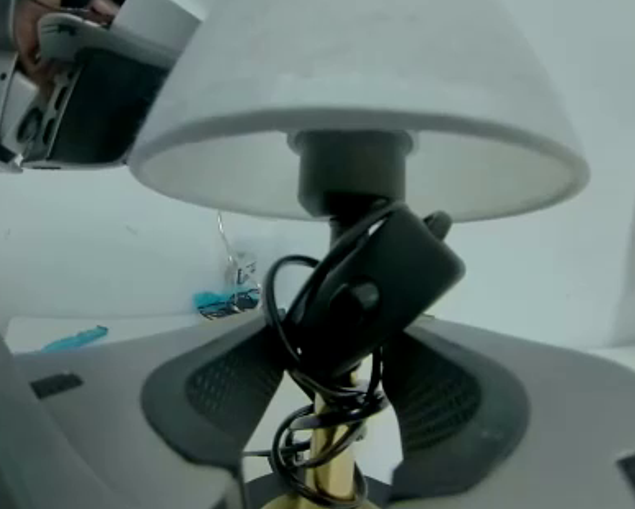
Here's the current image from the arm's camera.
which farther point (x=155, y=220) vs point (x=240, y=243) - point (x=240, y=243)
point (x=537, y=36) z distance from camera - 31 centimetres
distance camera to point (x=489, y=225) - 46 centimetres
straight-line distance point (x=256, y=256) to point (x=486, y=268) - 60 centimetres
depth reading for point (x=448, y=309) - 53 centimetres
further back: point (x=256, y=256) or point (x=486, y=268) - point (x=256, y=256)
